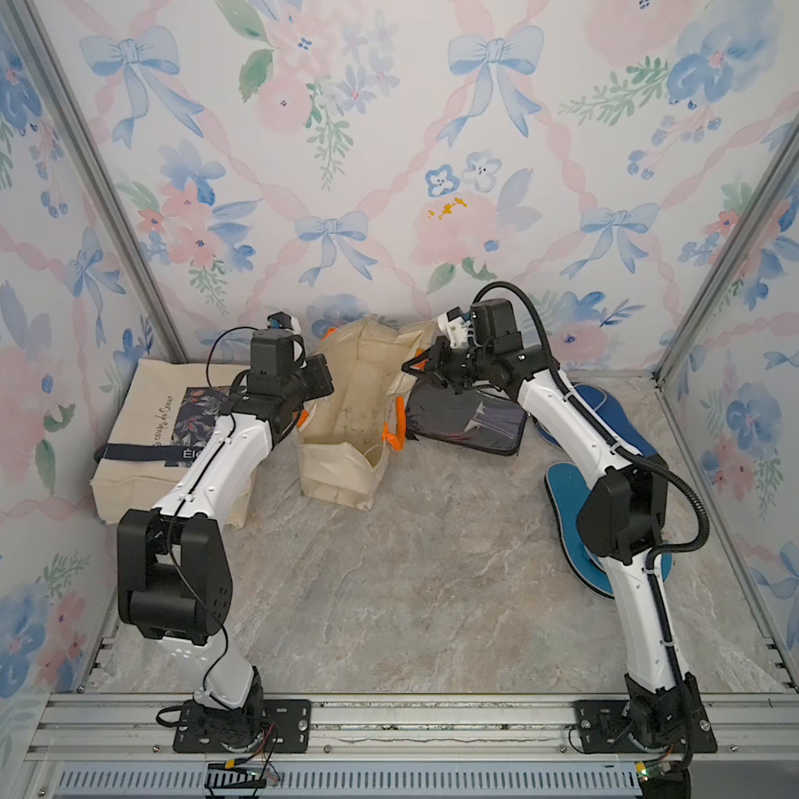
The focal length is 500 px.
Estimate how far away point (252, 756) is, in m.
0.723
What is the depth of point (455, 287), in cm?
108.0
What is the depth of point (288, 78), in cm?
78.7
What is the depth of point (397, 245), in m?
1.008
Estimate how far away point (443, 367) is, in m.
0.829
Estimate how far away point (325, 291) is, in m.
1.086
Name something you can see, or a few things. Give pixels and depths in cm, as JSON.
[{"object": "aluminium base rail frame", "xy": [415, 748], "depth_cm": 74.8}]
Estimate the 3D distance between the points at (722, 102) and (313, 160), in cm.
68.1
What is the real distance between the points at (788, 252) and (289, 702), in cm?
113.9
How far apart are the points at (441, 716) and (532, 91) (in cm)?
100.2
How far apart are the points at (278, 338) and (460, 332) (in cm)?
34.0
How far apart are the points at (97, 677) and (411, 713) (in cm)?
51.9
